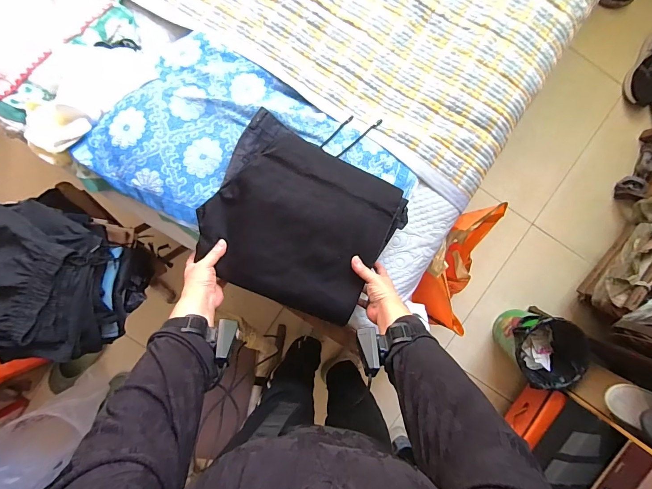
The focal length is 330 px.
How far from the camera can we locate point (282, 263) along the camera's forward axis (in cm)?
61.6

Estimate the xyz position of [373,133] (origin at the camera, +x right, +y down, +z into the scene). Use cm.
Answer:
(10.7, -24.4, 71.9)

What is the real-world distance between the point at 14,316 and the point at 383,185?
0.75 meters

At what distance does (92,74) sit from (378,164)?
605 millimetres

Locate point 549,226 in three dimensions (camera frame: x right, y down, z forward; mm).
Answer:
(845, -66, 1204)

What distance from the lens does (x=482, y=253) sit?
4.036 ft

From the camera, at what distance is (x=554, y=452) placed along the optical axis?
34.88 inches

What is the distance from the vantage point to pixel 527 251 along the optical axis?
120.6cm

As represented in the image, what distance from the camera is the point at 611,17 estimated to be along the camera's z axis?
4.013 ft

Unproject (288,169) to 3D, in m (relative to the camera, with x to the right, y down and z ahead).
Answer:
(-0.069, -0.139, 0.613)

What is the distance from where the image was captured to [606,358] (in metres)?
1.07

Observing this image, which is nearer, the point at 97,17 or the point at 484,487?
the point at 484,487

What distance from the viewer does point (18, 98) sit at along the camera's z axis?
662 mm

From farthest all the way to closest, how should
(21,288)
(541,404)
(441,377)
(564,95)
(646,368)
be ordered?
(564,95), (541,404), (646,368), (21,288), (441,377)

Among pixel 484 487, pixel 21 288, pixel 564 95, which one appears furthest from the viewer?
pixel 564 95

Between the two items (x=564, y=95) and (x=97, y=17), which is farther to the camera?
(x=564, y=95)

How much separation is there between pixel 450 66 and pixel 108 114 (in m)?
0.72

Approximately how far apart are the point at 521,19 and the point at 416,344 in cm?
73.9

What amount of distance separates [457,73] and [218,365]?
2.490ft

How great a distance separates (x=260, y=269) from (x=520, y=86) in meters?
0.70

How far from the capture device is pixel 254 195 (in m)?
0.61

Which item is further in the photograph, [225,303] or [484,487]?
[225,303]

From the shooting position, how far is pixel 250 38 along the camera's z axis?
74.7 cm
